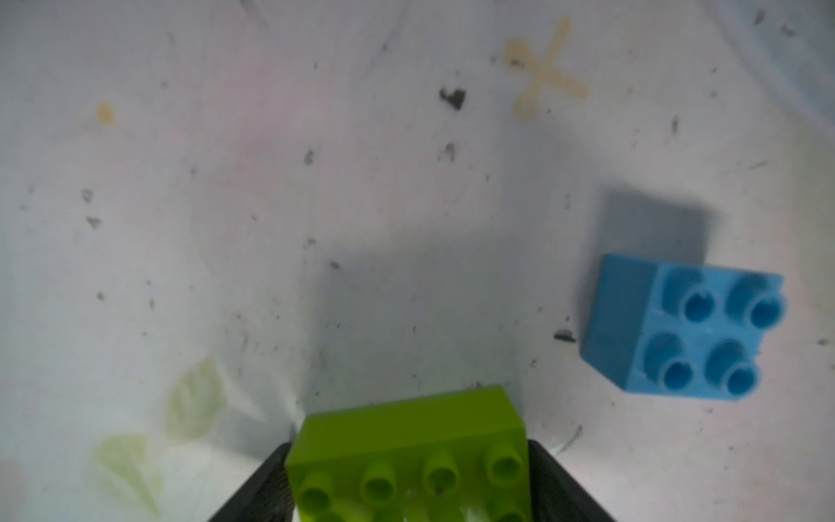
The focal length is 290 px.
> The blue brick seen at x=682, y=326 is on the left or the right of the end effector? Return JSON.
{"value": "right"}
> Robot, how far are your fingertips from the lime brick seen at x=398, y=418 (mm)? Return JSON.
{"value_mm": 17}
